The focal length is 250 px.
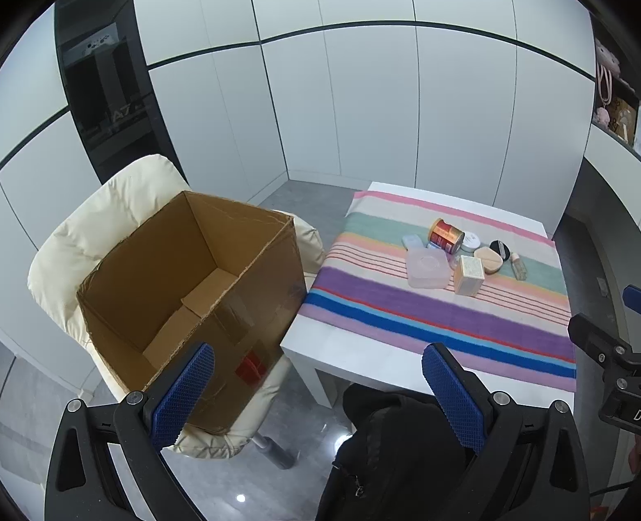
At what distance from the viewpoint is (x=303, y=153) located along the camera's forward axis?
5.112 ft

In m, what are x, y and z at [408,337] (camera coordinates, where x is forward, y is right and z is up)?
(0.367, 0.139, -0.119)

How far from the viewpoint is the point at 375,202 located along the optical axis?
634 mm

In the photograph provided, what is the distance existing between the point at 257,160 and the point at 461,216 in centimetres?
126.7

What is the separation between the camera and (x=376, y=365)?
34.4 cm

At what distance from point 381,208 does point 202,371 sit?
23.15 inches

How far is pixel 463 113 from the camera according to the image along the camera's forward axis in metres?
0.90

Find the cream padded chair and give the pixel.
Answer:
[85,241]

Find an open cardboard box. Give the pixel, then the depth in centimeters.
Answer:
[188, 299], 50.5 centimeters

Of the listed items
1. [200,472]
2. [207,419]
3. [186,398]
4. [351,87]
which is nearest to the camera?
[186,398]

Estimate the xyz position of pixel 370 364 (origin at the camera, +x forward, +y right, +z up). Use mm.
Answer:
(346, 75, -153)

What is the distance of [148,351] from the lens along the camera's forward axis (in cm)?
42.3

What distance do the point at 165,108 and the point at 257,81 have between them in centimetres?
63.8

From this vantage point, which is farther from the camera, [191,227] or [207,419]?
[191,227]

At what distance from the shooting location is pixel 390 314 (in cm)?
40.2

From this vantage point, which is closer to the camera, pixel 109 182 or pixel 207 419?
pixel 207 419

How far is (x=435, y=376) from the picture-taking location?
0.09m

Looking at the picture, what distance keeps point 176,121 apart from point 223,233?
2.824 ft

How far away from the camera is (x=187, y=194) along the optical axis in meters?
0.43
